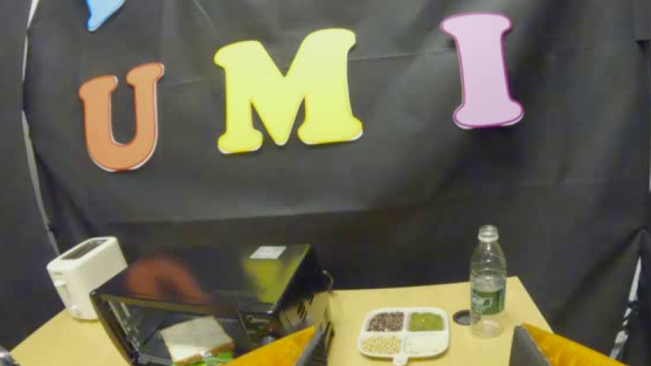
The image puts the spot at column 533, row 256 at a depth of 79.6 cm.
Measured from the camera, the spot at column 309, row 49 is 81.9 cm away.
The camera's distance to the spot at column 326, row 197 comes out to 85.6 cm.
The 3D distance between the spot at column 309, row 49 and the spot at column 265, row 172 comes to 33.7 cm.
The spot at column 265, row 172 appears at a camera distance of 88.1 cm.
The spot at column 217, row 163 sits 89.8 cm from the camera.
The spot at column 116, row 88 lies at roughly 90.1 cm from the camera.
